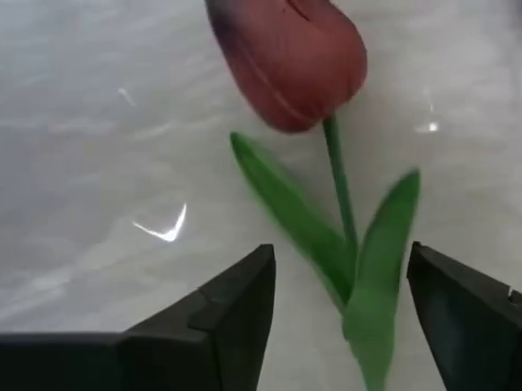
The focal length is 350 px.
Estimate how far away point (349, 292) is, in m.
0.136
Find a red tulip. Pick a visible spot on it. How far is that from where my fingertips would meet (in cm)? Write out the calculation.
Where the fingertips would meet: pixel (344, 260), depth ≈ 11.0 cm
Red tulip: pixel (286, 54), depth ≈ 8.4 cm
Ahead = object depth - fingertip depth = 8.4 - 11.0 = -2.6 cm
Right of the fingertips ≈ -1.6 cm
Down from the fingertips ≈ -5.3 cm
Total distance = √(ahead² + right² + down²) = √((-2.6)² + (-1.6)² + (-5.3)²) = 6.1 cm
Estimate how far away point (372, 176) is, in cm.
13.0
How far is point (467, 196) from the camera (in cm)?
12.9
